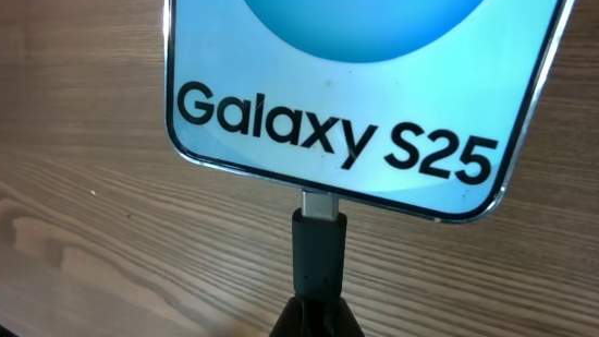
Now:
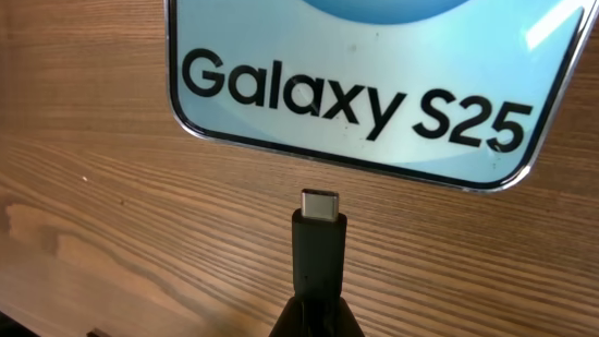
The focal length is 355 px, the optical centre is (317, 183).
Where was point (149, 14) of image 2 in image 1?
[162, 39]
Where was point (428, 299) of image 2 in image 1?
[423, 307]
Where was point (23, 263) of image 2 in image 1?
[26, 276]
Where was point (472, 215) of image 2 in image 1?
[463, 227]
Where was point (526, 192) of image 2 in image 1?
[511, 205]
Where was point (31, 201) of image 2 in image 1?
[38, 214]
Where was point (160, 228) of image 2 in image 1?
[166, 240]
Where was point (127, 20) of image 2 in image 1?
[142, 44]
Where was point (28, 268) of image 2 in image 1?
[32, 281]
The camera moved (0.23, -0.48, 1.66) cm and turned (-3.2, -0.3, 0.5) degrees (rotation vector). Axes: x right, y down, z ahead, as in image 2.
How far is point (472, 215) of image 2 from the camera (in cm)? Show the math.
In image 1: (463, 227)
Lens distortion: small
With the camera's turn undone = (463, 227) rotated by (3.2, 0.3, -0.5) degrees = (465, 206)
Parallax in y = 206 − 215 = -9 px, too small to triangulate
Depth ≈ 22.3 cm
